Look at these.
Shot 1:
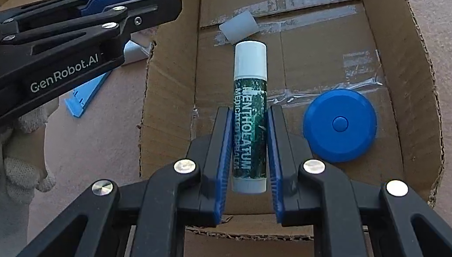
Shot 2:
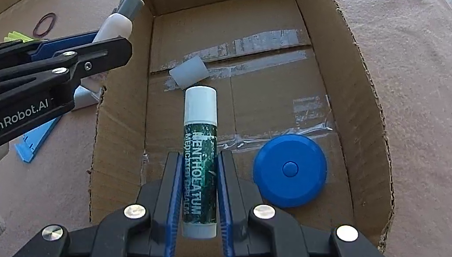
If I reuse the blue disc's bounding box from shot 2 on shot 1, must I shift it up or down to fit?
up

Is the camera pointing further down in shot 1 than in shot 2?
yes

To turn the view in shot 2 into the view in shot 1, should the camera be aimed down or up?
down

